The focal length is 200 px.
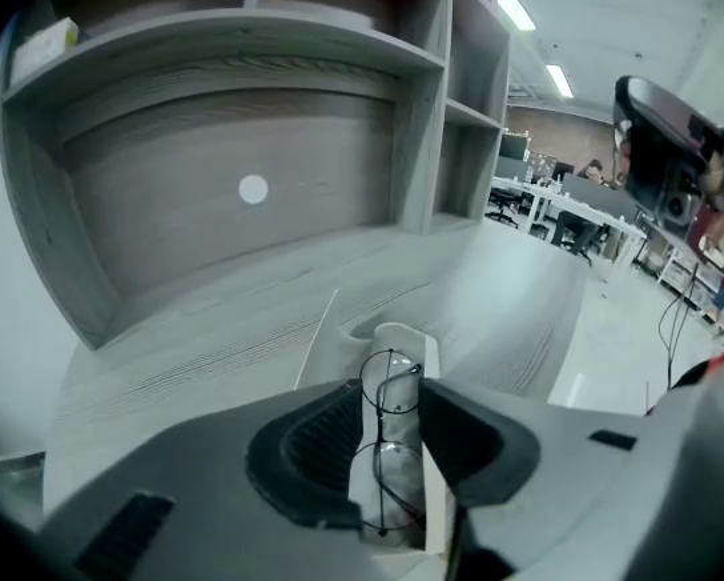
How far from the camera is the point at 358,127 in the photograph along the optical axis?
32.8 cm

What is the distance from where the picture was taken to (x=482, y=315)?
0.217m

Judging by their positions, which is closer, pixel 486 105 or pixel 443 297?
pixel 443 297

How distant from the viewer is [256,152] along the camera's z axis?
0.272 meters

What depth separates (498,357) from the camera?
0.554ft

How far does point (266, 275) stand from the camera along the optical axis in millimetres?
290

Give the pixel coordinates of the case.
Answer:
[399,343]

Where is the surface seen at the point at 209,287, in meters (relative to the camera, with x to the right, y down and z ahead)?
(-0.227, -0.002, 0.266)

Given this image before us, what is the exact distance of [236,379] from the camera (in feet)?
0.527

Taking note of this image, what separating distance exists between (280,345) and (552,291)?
40.1 centimetres

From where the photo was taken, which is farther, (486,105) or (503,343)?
(486,105)

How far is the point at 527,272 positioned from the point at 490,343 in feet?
0.704

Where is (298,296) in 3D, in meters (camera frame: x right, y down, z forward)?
(-0.080, 0.008, 0.252)

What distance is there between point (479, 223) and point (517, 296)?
0.352 meters

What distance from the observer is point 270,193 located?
323 millimetres

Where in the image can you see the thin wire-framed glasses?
(389,451)

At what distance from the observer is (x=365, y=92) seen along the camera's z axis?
0.927ft

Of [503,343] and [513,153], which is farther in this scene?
[513,153]

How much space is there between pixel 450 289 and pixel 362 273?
5.03 inches
